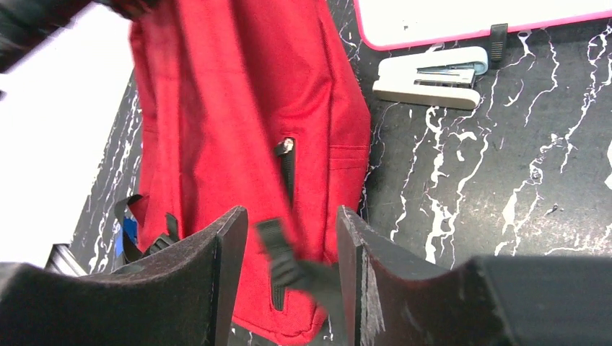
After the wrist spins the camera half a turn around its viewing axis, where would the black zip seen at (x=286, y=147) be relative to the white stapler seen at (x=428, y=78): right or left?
right

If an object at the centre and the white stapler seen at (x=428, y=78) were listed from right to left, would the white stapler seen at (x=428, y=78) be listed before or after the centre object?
before

